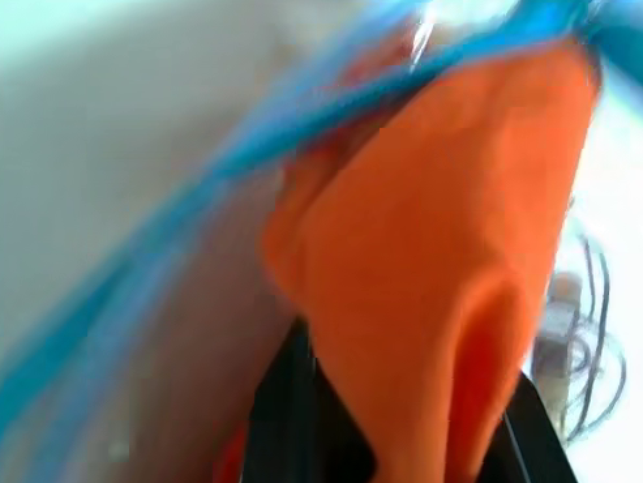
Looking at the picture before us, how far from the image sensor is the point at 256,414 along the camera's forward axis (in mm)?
64

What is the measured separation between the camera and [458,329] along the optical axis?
0.06m

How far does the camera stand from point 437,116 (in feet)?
0.23

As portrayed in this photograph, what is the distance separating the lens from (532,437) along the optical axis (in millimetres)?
59

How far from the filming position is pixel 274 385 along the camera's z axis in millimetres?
66

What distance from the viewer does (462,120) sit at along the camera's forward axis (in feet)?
0.23

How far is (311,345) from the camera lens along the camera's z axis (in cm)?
6.7

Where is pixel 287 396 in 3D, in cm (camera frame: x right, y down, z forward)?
(-0.4, 1.9, 6.4)

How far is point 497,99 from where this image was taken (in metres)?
0.07

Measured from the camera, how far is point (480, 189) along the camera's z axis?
0.06 metres

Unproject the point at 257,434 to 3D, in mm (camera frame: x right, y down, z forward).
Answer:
(-8, 23, 62)

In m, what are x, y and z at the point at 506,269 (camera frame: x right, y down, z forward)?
(0.021, 0.003, 0.058)

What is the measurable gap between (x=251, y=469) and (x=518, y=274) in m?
0.04
